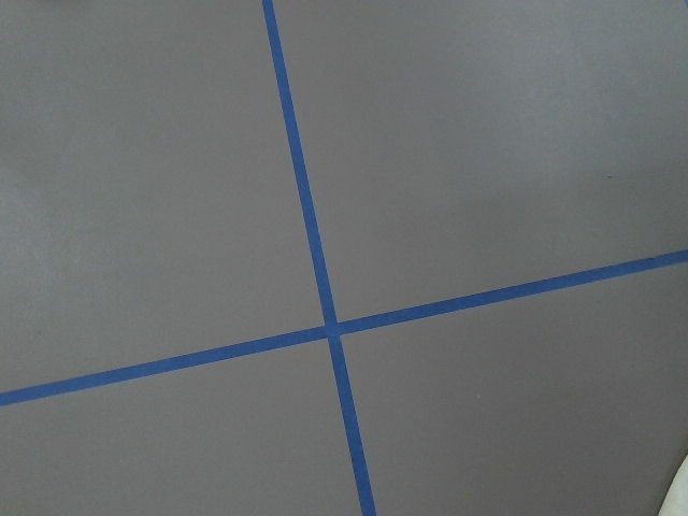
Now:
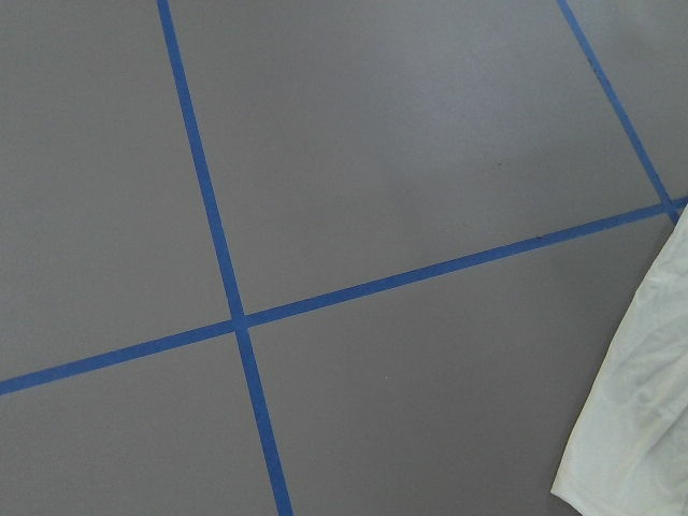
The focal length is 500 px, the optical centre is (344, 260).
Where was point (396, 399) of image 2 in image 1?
[487, 419]
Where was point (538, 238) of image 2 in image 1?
[649, 259]
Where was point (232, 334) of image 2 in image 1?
[325, 341]
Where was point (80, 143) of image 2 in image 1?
[186, 144]
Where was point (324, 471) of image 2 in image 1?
[411, 486]
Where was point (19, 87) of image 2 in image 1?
[132, 88]
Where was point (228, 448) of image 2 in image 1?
[317, 454]
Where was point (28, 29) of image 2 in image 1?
[141, 31]
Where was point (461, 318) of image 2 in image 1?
[561, 340]
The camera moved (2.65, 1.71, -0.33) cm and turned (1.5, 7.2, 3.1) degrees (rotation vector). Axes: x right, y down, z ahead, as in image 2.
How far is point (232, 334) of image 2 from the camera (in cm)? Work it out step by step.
Match in image 1: (325, 341)
Lens distortion: small
Corrected for the turn = (325, 341) rotated by (-1.5, -7.2, -3.1) degrees = (266, 358)
Shift in x = 266 − 232 = 34 px
Pixels from centre = 266 − 344 = -78 px
Depth = (focal length × move right − pixels from centre × move ahead) ÷ shift = (500 × 2.65 − (-78) × (-0.33)) ÷ 34 = (1325 − 25.74) ÷ 34 = 1299.26 ÷ 34 = 38.2 cm
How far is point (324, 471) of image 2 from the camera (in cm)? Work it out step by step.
Match in image 1: (411, 486)
Lens distortion: small
Corrected for the turn = (411, 486) rotated by (-1.5, -7.2, -3.1) degrees = (361, 497)
Shift in x = 361 − 324 = 37 px
Pixels from centre = 361 − 344 = 17 px
Depth = (focal length × move right − pixels from centre × move ahead) ÷ shift = (500 × 2.65 − 17 × (-0.33)) ÷ 37 = (1325 − (-5.61)) ÷ 37 = 1330.61 ÷ 37 = 36.0 cm
